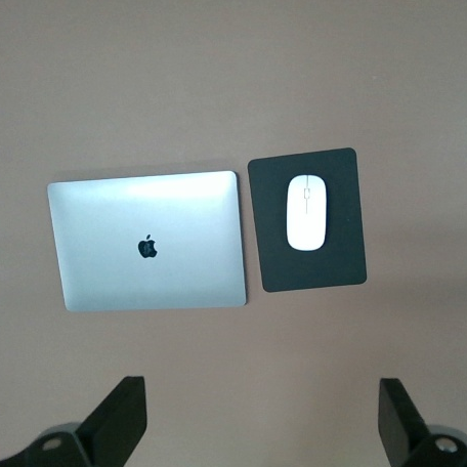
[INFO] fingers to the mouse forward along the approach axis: 432 mm
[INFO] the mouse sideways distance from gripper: right 40 mm
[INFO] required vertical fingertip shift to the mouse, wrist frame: up 110 mm
